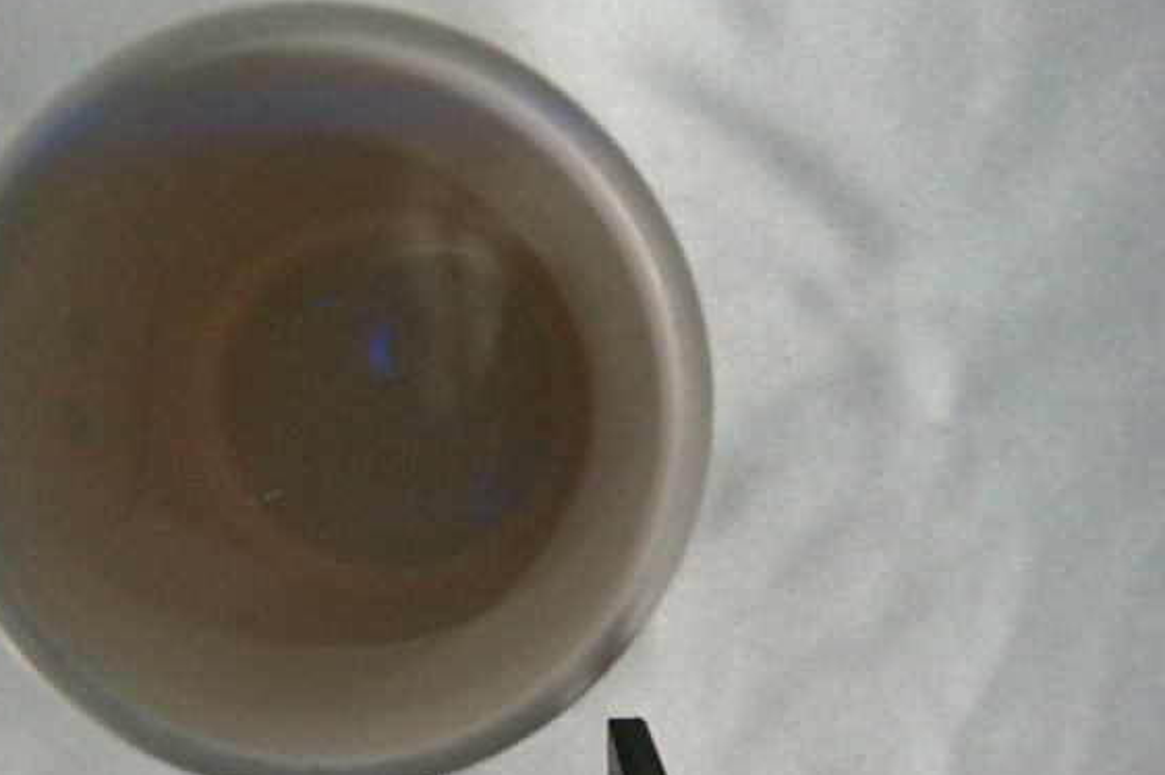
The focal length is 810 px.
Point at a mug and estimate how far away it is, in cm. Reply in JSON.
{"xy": [316, 357], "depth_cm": 16.4}
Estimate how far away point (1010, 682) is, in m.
0.195
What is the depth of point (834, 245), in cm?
18.6
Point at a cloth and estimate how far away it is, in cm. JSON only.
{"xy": [900, 156], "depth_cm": 18.5}
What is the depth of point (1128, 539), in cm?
19.4
